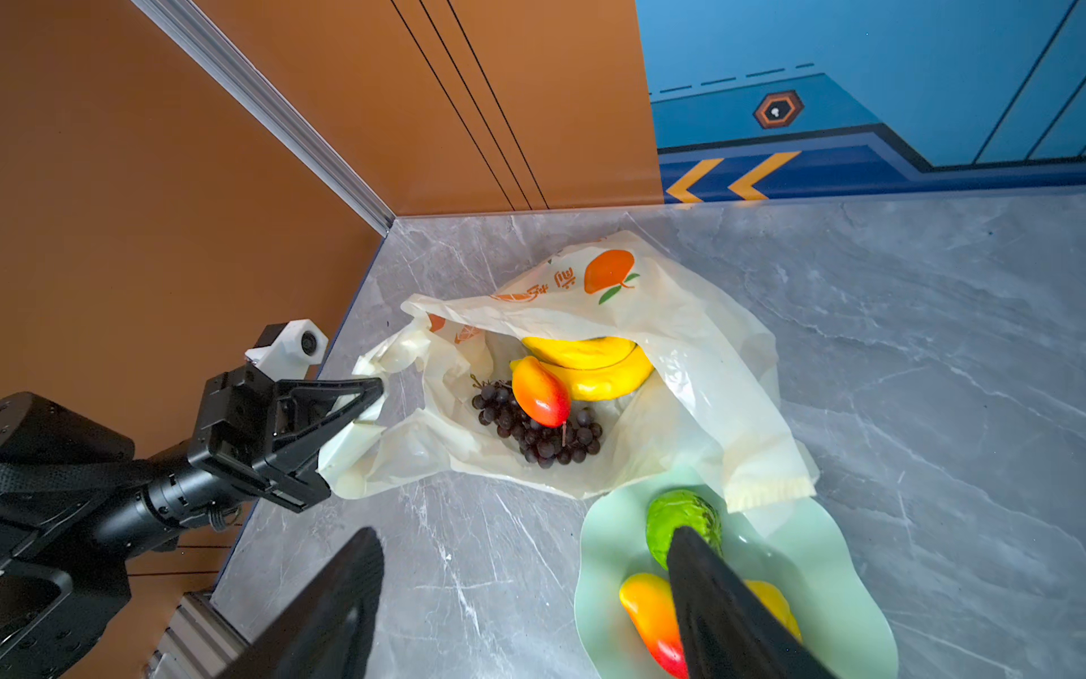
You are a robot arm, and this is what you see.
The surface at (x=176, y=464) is 31.1 centimetres above the work surface.
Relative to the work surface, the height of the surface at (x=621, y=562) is 2.8 centimetres.
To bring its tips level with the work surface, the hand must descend 36.0 centimetres.
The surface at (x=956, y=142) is 4.2 centimetres above the work surface.
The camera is 45.8 centimetres above the work surface.
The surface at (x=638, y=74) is 17.8 centimetres above the work surface.
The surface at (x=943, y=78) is 11.5 centimetres above the work surface.
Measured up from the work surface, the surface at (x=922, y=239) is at 0.0 centimetres.
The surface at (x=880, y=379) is 0.0 centimetres above the work surface.
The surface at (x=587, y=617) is 5.8 centimetres above the work surface.
